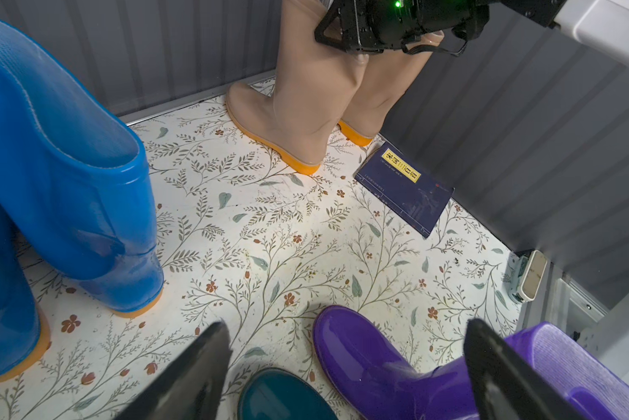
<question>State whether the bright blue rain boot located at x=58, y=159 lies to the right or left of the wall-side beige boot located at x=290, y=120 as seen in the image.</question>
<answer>left</answer>
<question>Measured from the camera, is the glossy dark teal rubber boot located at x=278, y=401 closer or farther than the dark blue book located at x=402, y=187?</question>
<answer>closer</answer>
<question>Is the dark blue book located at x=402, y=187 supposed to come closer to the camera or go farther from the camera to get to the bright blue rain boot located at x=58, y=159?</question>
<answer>closer</answer>
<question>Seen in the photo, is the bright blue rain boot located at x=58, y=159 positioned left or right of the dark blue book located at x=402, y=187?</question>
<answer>left</answer>
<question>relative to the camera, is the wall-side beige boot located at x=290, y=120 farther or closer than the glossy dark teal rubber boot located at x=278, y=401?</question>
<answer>farther</answer>
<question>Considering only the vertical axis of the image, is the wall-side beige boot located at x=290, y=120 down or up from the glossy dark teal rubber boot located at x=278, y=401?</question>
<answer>up</answer>
